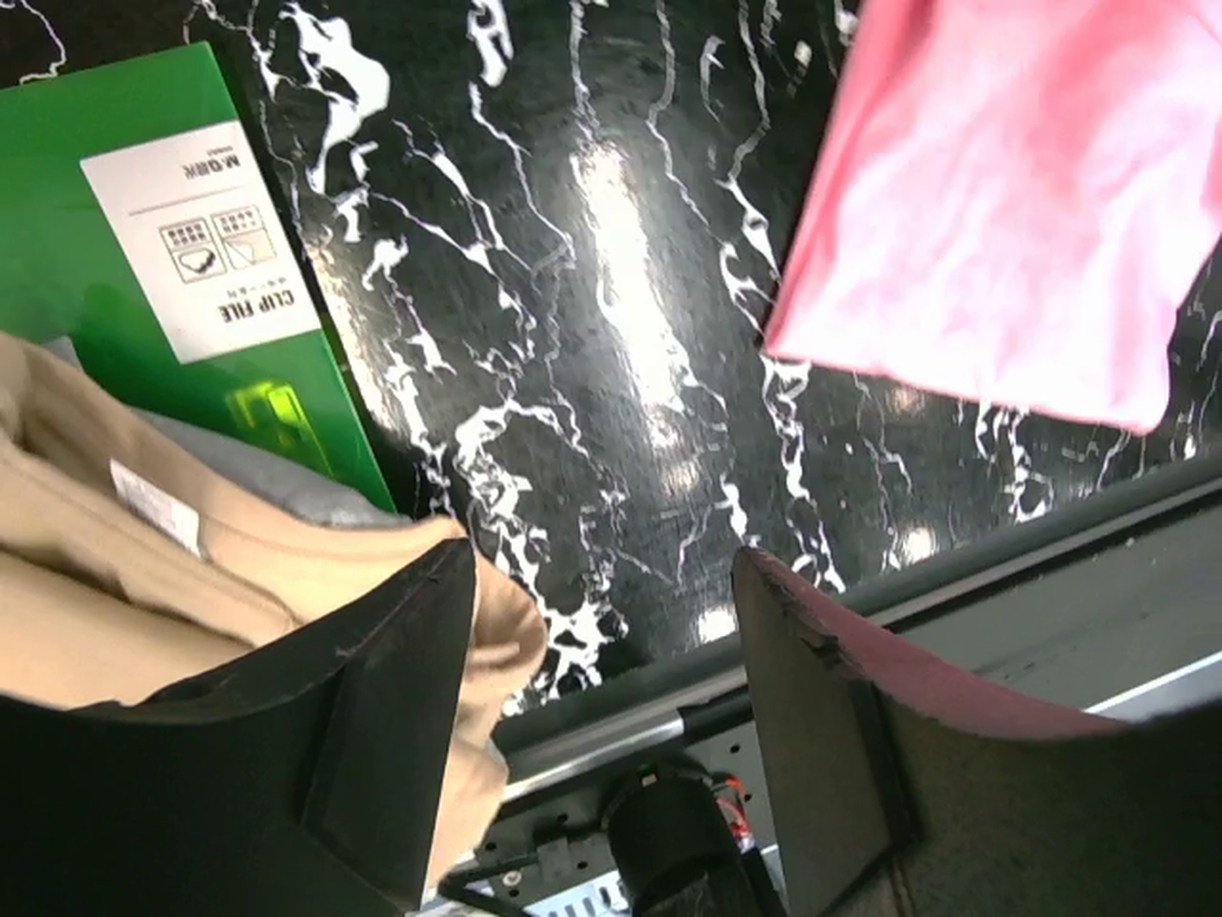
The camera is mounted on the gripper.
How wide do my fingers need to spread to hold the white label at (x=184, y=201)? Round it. 5 centimeters.
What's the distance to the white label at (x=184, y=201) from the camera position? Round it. 25 centimeters.
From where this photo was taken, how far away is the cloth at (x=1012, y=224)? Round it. 33 centimeters.
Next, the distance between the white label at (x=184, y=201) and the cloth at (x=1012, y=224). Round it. 33 centimeters.
